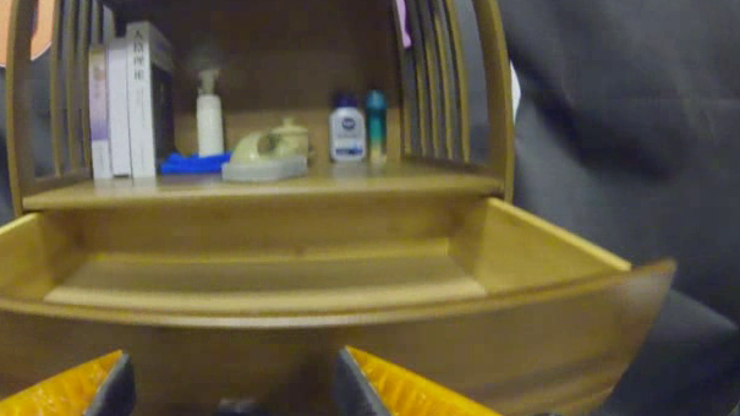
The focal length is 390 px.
Distance from camera to pixel column 204, row 319: does it exceed 9 cm? Write 1 for yes and 0 for no.

1

Guess how far the white pump bottle at pixel column 209, row 114 is from the lens. [cm] Digits only.

60.7

In this picture, how far from the camera is the countertop at pixel column 414, row 181 (cm)? Digits only.

44.5

Can you measure the white pump bottle at pixel column 209, row 114 to the countertop at pixel column 414, row 181 (cm)? Digits only.

38.4

camera to pixel column 412, row 86 distance pls
[cm] Digits only.

67.5

closest to cam between the small white bottle at pixel column 347, row 130 and pixel column 74, row 170?

pixel column 74, row 170

How much distance separates the camera from pixel column 7, row 308 (cm)? Digits only.

11.1

